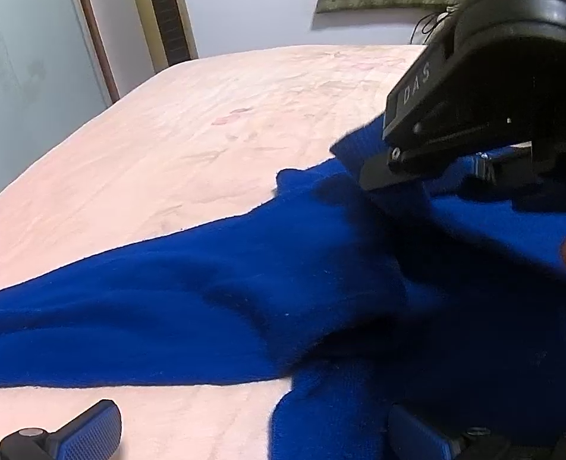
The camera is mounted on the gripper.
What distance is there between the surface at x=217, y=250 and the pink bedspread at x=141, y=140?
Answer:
26.7 cm.
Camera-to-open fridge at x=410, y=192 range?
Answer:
Not in the image.
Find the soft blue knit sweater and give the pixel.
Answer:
x=200, y=294
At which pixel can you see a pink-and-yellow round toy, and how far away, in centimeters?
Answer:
Not in view.
